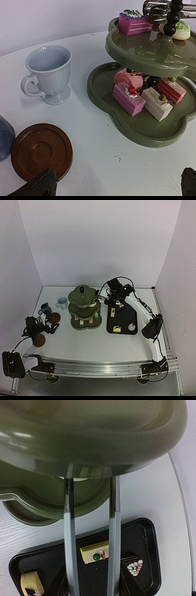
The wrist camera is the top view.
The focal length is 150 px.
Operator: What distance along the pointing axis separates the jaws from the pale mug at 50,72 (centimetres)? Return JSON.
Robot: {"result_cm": 15}
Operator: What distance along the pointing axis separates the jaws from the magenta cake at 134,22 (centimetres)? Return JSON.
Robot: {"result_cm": 21}
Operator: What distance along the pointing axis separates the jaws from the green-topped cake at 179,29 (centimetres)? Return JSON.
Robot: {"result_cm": 22}
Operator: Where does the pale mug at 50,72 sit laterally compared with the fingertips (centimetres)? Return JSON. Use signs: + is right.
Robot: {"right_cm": -11}
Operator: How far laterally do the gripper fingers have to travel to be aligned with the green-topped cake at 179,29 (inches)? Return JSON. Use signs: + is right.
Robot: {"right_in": 5}
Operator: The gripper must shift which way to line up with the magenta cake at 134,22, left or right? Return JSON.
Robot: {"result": "right"}
